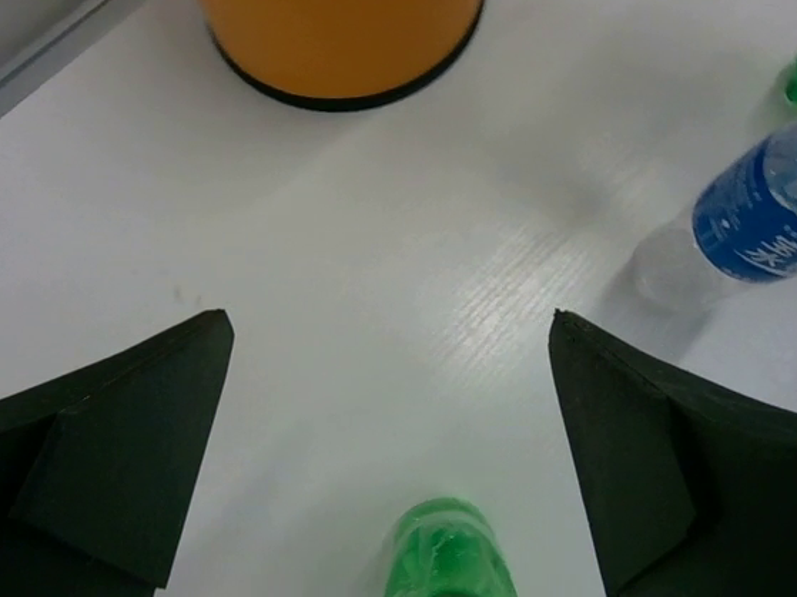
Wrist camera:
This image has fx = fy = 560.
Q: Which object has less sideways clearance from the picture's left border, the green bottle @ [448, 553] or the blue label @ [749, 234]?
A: the green bottle
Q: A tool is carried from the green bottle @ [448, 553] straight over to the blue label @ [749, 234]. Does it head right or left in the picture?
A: right
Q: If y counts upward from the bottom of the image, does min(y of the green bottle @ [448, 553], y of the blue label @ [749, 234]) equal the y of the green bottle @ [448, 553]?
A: yes
